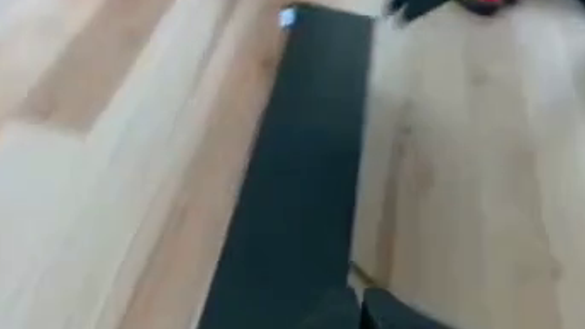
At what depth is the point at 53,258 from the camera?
25.5 centimetres

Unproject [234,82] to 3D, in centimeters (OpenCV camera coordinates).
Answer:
(-3.8, -5.3, 37.0)

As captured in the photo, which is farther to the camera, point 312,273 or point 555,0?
point 555,0

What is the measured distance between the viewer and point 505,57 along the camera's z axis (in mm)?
448

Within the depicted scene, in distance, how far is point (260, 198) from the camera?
29.3 cm

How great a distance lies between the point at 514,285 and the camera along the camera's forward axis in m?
0.283

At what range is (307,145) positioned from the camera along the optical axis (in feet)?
1.074

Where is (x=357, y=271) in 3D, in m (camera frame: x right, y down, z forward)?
(0.033, 0.054, 0.274)

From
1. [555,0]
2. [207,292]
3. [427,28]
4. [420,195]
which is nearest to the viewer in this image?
[207,292]

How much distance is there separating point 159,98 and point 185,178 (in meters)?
0.070

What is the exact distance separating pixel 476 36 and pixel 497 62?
0.117 ft

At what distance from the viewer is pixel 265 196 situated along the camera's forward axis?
295 mm

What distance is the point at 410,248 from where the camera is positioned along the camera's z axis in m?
0.290

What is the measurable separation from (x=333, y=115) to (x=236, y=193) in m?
0.089

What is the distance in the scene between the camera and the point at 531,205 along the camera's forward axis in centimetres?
32.8

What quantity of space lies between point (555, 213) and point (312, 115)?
0.518 feet

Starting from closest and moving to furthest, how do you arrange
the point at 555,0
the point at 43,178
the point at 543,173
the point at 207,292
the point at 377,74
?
1. the point at 207,292
2. the point at 43,178
3. the point at 543,173
4. the point at 377,74
5. the point at 555,0

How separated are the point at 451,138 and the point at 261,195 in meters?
0.140

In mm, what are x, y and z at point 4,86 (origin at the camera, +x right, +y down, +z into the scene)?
(-169, -46, 332)

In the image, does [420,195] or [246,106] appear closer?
[420,195]

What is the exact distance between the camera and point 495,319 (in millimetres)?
266

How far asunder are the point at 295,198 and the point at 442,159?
0.348 feet

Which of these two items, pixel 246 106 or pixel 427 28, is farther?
pixel 427 28
